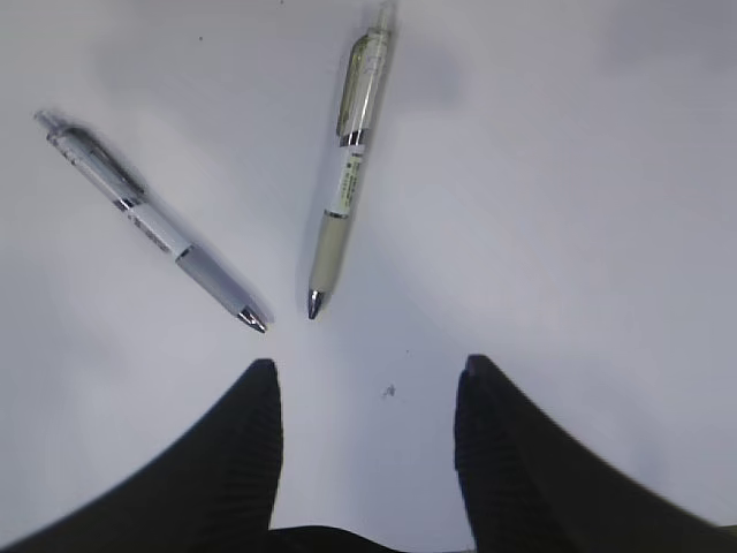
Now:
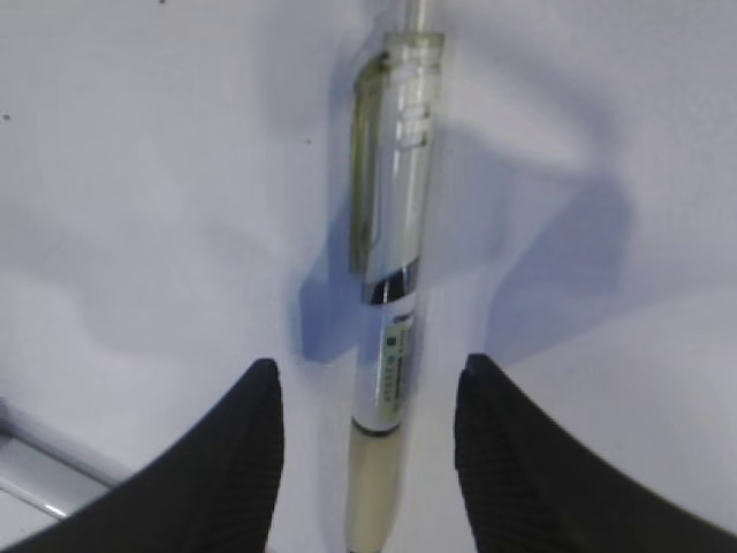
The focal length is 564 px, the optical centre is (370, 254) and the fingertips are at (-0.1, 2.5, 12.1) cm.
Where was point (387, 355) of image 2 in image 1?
[345, 172]
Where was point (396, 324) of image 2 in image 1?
[352, 157]
